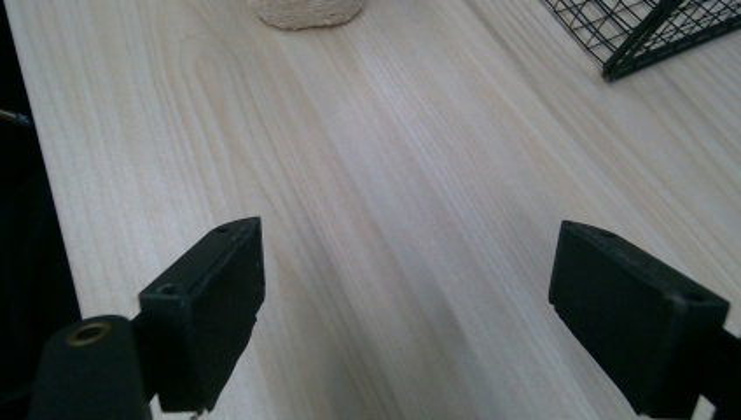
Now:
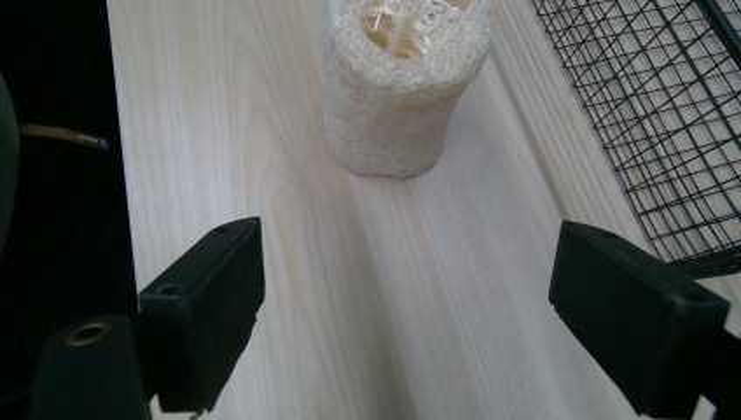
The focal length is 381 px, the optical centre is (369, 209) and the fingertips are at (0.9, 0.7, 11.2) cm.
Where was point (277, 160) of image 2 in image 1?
[194, 30]
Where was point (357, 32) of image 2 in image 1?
out of view
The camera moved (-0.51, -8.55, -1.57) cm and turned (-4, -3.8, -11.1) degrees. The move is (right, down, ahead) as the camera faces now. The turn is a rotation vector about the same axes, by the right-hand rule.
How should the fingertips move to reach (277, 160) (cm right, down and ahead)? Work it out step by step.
In image 1: (194, 30)
Lens distortion: small
Without the rotation = (194, 30) rotated by (4, 3.8, 11.1) degrees = (258, -27)
Disparity in y = -27 - 160 = -187 px
Pixels from centre = -27 - 209 = -236 px
Depth = (focal length * move down - pixels from centre * move ahead) / disparity = (381 * (-8.55) - (-236) * (-1.57)) / (-187) = (-3257.55 - 370.52) / (-187) = -3628.07 / (-187) = 19.4 cm
Right of the camera = (x - centre x) * depth / focal length = (277 - 369) * 19.4 / 381 = -4.7 cm
Down from the camera = (y - centre y) * depth / focal length = (160 - 209) * 19.4 / 381 = -2.5 cm
Offset = (right, down, depth) - fingertips = (-4.7, -2.5, 19.4) - (0.9, 0.7, 11.2) = (-5.6, -3.2, 8.2) cm
Would closing now pinch that exact spot? no
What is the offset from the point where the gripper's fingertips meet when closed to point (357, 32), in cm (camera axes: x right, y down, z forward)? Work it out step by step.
In image 1: out of view, so can't triangulate
Depth: about 12.3 cm
Right of the camera = (x - centre x) * depth / focal length = (357 - 369) * 12.3 / 381 = -0.4 cm
Down from the camera = (y - centre y) * depth / focal length = (32 - 209) * 12.3 / 381 = -5.7 cm
Offset = (right, down, depth) - fingertips = (-0.4, -5.7, 12.3) - (0.9, 0.7, 11.2) = (-1.3, -6.4, 1.1) cm
Would closing now pinch that exact spot? no
